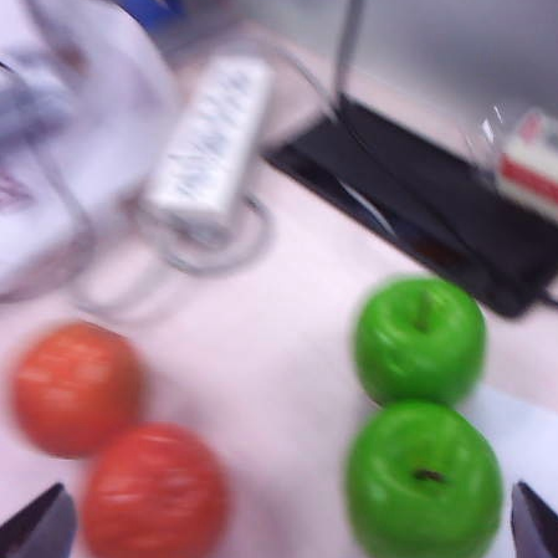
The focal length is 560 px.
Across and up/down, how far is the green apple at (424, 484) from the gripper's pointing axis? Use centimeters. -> right by 4.3 / down by 13.2
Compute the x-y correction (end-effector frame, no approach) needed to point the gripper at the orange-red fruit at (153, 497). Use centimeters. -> left by 8.0 / down by 14.1
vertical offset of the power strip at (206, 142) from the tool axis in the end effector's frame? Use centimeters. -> down by 6.8
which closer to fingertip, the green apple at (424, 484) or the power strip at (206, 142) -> green apple
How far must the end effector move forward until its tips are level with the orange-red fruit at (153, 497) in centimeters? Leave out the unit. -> 10.2
